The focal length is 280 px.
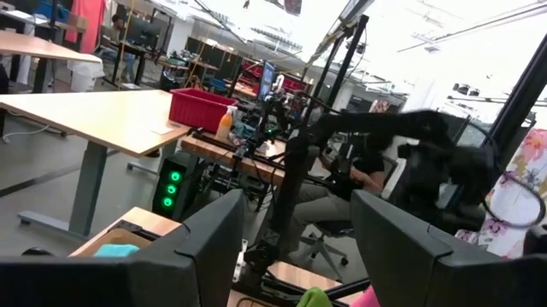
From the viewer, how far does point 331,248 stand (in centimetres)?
262.2

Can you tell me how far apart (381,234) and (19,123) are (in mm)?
3904

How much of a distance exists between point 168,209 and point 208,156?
78.0cm

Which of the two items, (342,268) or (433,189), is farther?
(342,268)

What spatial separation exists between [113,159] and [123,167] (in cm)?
18.1

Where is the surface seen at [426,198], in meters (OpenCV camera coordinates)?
(0.248, 0.070, 0.452)

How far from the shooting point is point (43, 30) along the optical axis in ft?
11.018

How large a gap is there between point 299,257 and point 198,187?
3.511 ft

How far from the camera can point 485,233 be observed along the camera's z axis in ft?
7.526

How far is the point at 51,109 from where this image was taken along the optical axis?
135.4 centimetres

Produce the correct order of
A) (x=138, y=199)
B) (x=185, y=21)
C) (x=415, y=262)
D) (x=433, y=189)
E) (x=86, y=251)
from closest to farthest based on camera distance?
(x=415, y=262) < (x=433, y=189) < (x=86, y=251) < (x=138, y=199) < (x=185, y=21)

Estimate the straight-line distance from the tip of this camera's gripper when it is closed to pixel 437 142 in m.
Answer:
0.463

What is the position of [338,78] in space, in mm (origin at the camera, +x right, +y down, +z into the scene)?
(385, -473, 1677)

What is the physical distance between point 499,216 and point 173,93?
2.720 meters

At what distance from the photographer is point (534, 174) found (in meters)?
2.064

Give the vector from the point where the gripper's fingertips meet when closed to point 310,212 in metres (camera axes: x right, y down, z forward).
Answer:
(0.198, 0.316, 1.519)

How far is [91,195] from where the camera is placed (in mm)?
1608

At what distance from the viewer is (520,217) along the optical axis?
6.773 ft

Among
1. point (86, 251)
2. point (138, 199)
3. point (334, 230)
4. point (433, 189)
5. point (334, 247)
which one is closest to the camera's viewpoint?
point (433, 189)

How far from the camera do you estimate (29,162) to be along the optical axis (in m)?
2.310

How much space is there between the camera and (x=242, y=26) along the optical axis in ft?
16.845

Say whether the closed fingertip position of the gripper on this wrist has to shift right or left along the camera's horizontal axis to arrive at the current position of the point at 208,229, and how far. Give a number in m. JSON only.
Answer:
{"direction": "left", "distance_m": 0.027}

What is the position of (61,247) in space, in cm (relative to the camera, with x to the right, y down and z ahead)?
(-127.7, 54.9, 163.2)

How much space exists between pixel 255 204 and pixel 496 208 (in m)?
2.184

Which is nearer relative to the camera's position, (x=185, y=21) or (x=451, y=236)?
(x=451, y=236)

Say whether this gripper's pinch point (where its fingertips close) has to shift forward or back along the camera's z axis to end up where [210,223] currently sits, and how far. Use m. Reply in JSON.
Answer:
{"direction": "back", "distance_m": 0.036}
